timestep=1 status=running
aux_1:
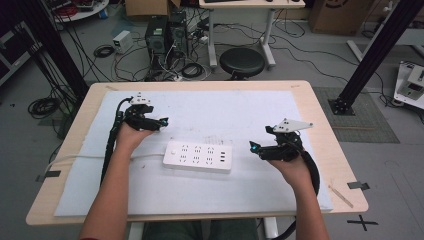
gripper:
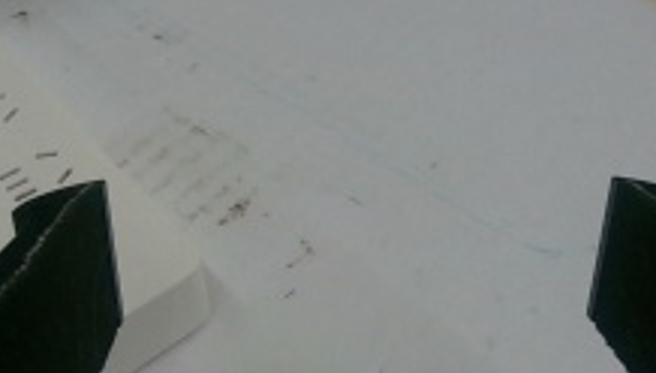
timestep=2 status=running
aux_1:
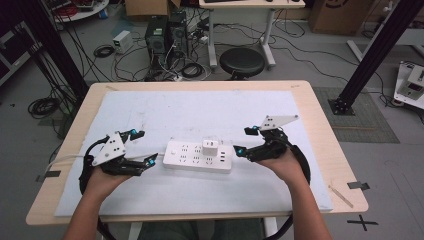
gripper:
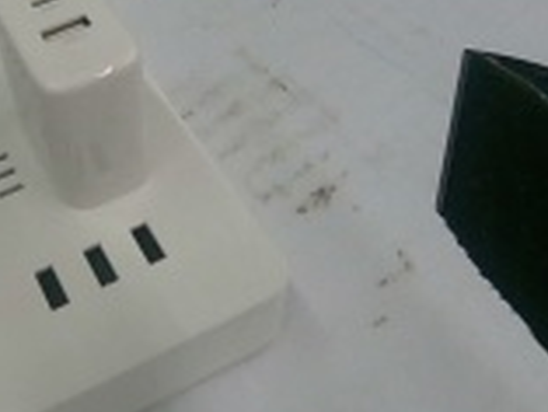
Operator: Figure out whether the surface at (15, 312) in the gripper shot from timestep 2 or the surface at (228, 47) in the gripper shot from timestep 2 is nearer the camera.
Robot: the surface at (15, 312) in the gripper shot from timestep 2
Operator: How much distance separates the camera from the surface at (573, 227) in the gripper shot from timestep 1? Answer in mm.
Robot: 256 mm
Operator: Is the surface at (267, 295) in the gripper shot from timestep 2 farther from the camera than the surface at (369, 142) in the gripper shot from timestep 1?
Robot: no
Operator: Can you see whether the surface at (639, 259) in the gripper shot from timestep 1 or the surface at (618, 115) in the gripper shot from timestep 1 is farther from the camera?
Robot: the surface at (618, 115) in the gripper shot from timestep 1
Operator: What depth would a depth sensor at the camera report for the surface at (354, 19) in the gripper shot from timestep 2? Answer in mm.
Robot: 300 mm
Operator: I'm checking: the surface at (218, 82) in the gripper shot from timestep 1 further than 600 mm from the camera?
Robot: no
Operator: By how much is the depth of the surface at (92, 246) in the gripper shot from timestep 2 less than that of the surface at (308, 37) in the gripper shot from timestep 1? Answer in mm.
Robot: 138 mm
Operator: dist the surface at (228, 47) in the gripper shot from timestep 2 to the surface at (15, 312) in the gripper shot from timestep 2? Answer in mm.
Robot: 142 mm
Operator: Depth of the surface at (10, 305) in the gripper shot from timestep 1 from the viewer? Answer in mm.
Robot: 74 mm
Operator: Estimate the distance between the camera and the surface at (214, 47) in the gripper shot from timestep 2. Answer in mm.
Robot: 286 mm
